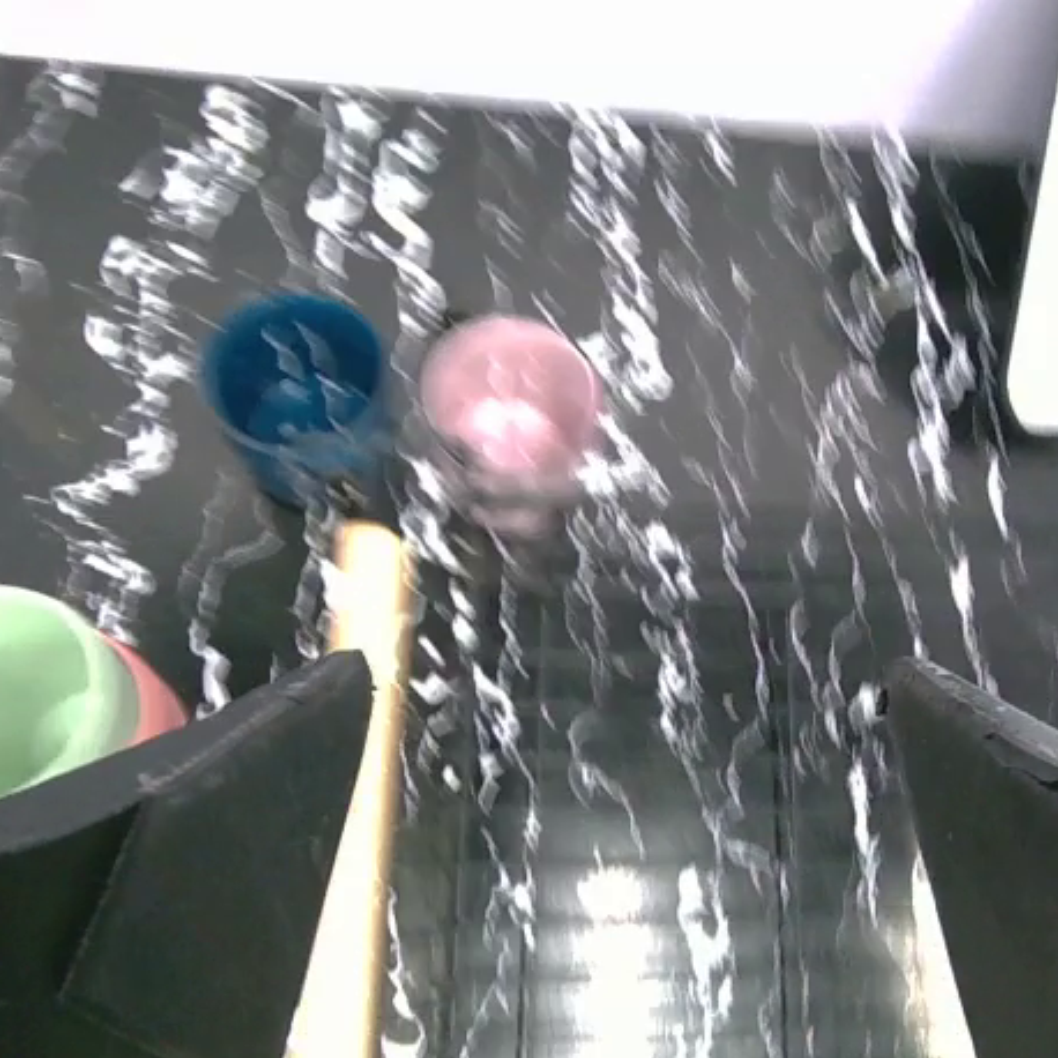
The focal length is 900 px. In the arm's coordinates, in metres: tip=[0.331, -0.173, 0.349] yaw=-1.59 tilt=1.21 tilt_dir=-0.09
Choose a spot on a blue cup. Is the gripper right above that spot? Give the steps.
Blue cup: at (294, 368)
Where the gripper would land: (514, 813)
Gap right in the picture ≈ -0.131 m
Gap up in the picture ≈ 0.224 m
Picture right, in the arm's axes = (cos(yaw), sin(yaw)) = (cos(-1.59), sin(-1.59)) = (-0.019, -1.000)
Picture up, in the arm's axes = (-sin(yaw), cos(yaw)) = (1.000, -0.019)
Move = gap right * picture right + gap up * picture up = -0.131 * (-0.019, -1.000) + 0.224 * (1.000, -0.019) = (0.226, 0.127) m
Target = tip + move = (0.331, -0.173) + (0.226, 0.127) = (0.557, -0.046) m
Length of the move = sqrt(0.226^2 + 0.127^2) = 0.259 m
Lined up (within 0.02 m)? 0.259 >= 0.02, so no
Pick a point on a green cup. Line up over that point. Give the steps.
Green cup: at (17, 694)
Where the gripper would land: (514, 813)
Gap right in the picture ≈ -0.210 m
Gap up in the picture ≈ 0.037 m
Picture right, in the arm's axes = (cos(yaw), sin(yaw)) = (cos(-1.59), sin(-1.59)) = (-0.019, -1.000)
Picture up, in the arm's axes = (-sin(yaw), cos(yaw)) = (1.000, -0.019)
Move = gap right * picture right + gap up * picture up = -0.210 * (-0.019, -1.000) + 0.037 * (1.000, -0.019) = (0.041, 0.209) m
Target = tip + move = (0.331, -0.173) + (0.041, 0.209) = (0.372, 0.036) m
Length of the move = sqrt(0.041^2 + 0.209^2) = 0.213 m
Lined up already (within 0.02 m)? 0.213 >= 0.02, so no
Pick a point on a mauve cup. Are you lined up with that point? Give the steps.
Mauve cup: at (509, 391)
Where the gripper would land: (514, 813)
Gap right in the picture ≈ -0.017 m
Gap up in the picture ≈ 0.228 m
Picture right, in the arm's axes = (cos(yaw), sin(yaw)) = (cos(-1.59), sin(-1.59)) = (-0.019, -1.000)
Picture up, in the arm's axes = (-sin(yaw), cos(yaw)) = (1.000, -0.019)
Move = gap right * picture right + gap up * picture up = -0.017 * (-0.019, -1.000) + 0.228 * (1.000, -0.019) = (0.228, 0.013) m
Target = tip + move = (0.331, -0.173) + (0.228, 0.013) = (0.559, -0.160) m
Length of the move = sqrt(0.228^2 + 0.013^2) = 0.228 m
Lined up (within 0.02 m)? 0.228 >= 0.02, so no
